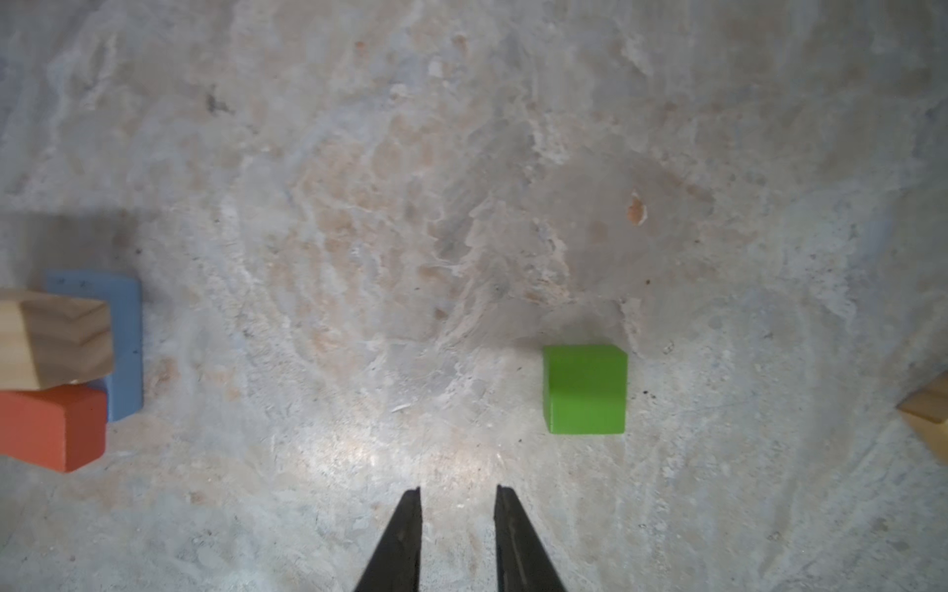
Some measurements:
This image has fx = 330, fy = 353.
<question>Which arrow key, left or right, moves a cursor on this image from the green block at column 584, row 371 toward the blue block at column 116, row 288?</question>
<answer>left</answer>
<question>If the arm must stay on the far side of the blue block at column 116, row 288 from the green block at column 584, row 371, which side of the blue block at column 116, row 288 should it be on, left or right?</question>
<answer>left</answer>
